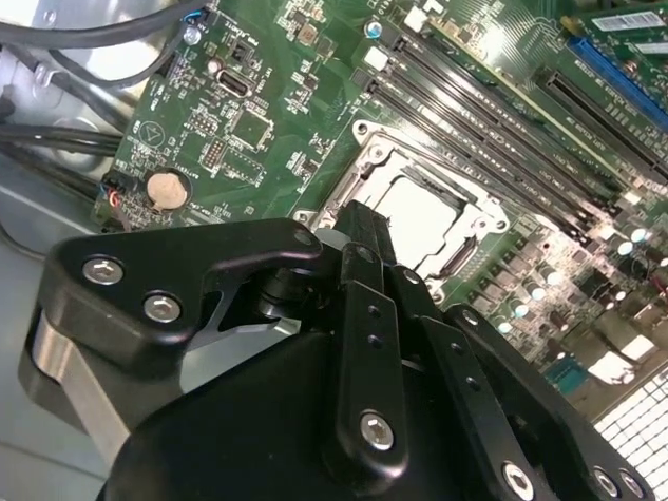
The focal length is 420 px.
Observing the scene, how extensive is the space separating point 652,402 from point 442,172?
175 mm

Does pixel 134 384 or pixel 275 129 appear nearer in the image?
pixel 134 384

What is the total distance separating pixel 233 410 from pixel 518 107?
19.9cm

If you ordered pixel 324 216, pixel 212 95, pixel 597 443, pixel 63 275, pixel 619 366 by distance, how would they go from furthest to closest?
pixel 619 366 → pixel 324 216 → pixel 212 95 → pixel 597 443 → pixel 63 275

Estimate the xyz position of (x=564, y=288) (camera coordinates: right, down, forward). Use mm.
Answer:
(140, 23, 254)

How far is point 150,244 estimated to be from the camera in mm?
82

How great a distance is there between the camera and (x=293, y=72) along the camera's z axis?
7.69 inches

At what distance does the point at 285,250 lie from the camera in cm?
10.3

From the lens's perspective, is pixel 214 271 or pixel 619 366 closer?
pixel 214 271

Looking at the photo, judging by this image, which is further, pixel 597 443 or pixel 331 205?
pixel 331 205

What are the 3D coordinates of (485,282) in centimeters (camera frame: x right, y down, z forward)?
(9.0, 1.9, 24.6)

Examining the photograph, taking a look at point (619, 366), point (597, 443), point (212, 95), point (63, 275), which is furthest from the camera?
point (619, 366)

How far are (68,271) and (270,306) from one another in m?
0.050

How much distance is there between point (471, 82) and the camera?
19.7 centimetres

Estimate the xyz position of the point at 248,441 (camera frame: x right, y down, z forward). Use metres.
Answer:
(-0.012, 0.028, 0.060)

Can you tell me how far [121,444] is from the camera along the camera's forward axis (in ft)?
0.201

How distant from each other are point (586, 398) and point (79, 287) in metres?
0.295

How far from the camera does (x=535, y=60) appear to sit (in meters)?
0.196

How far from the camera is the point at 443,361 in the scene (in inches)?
3.42

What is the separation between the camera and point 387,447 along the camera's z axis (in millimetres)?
62

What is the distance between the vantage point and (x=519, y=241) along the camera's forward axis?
0.778 ft

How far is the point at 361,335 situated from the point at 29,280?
164 millimetres

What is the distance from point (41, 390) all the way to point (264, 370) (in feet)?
0.138
